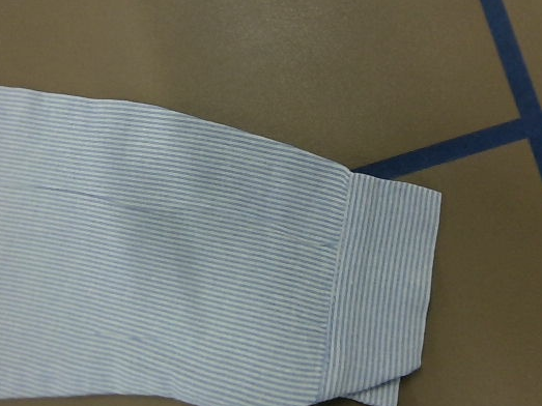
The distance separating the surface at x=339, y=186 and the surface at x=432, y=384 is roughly 4 inches.
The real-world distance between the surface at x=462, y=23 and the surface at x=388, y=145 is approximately 3 inches.
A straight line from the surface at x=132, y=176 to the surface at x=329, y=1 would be 5 inches long.
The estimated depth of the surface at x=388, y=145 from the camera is 9 inches.
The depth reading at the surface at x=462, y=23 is 9 inches.
